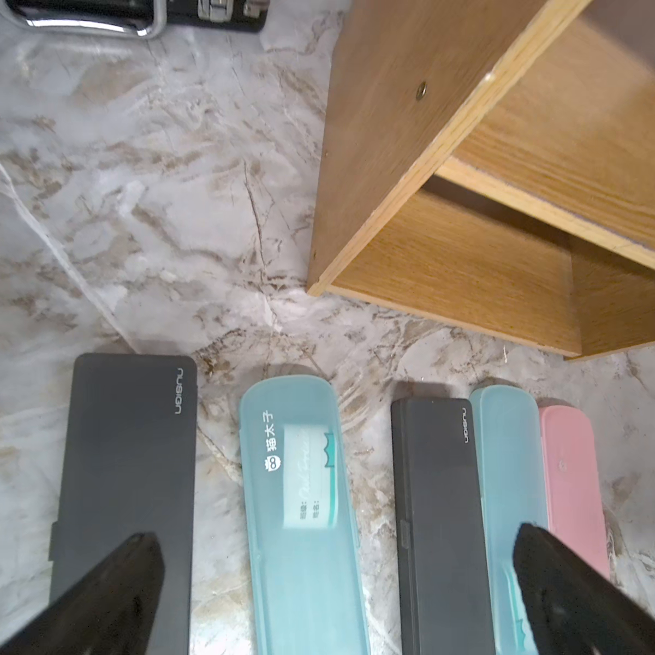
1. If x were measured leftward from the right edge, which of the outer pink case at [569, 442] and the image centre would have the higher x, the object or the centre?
The centre
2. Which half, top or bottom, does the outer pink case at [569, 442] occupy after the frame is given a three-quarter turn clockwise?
Top
